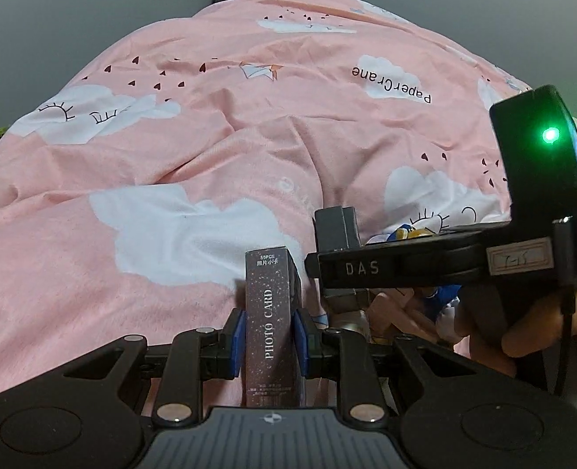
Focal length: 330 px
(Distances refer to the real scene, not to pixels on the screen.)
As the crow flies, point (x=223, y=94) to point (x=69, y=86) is 23.6 cm.
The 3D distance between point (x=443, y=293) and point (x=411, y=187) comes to 15.8 cm.
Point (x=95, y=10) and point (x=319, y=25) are 101.9 cm apart.
